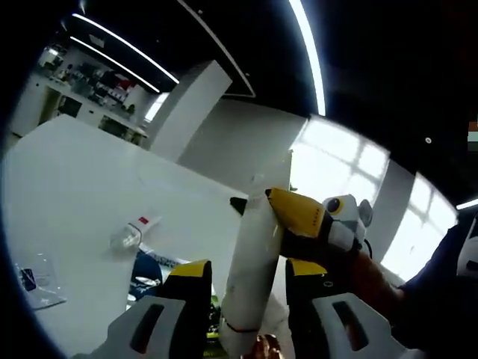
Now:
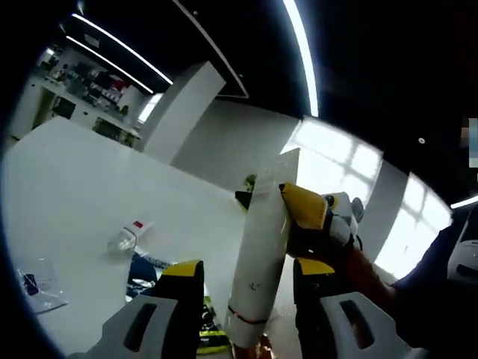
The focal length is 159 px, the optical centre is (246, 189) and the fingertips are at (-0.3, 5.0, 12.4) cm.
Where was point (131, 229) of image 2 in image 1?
[135, 225]
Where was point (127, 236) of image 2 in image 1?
[131, 232]
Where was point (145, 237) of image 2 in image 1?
[149, 234]
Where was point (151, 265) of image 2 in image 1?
[157, 262]
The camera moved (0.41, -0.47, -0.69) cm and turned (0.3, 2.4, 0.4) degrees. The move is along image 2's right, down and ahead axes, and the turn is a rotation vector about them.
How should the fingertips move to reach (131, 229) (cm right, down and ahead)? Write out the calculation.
Match in image 1: (135, 225)
Lens distortion: too large to triangulate
Estimated depth ≈ 18.2 cm
Right of the camera ≈ -16.9 cm
Down from the camera ≈ 6.0 cm
Offset = (right, down, depth) - fingertips = (-16.9, 6.0, 18.2) - (-0.3, 5.0, 12.4) = (-16.6, 1.0, 5.8) cm
Is that point where the fingertips would close? no
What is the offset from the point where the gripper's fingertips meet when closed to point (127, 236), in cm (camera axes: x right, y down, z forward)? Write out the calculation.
Match in image 1: (131, 232)
Lens distortion: too large to triangulate
Estimated depth ≈ 16.7 cm
Right of the camera ≈ -16.5 cm
Down from the camera ≈ 6.6 cm
Offset = (right, down, depth) - fingertips = (-16.5, 6.6, 16.7) - (-0.3, 5.0, 12.4) = (-16.2, 1.6, 4.3) cm
Is that point where the fingertips would close? no
